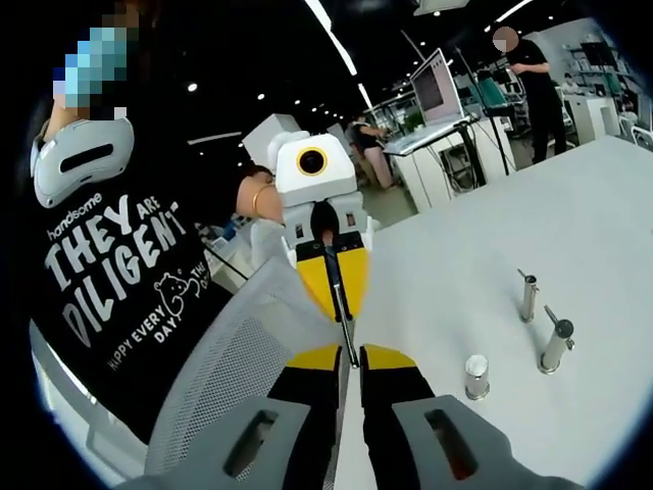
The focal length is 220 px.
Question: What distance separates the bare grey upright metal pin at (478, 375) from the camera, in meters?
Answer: Roughly 0.117 meters.

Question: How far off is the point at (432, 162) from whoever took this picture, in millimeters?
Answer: The point at (432, 162) sits about 1681 millimeters away.

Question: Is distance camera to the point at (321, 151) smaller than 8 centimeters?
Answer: nope

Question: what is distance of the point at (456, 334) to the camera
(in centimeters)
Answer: About 21.9 centimeters from the camera.

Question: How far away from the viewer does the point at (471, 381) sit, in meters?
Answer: About 0.128 meters.

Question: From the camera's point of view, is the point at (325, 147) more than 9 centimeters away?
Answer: yep

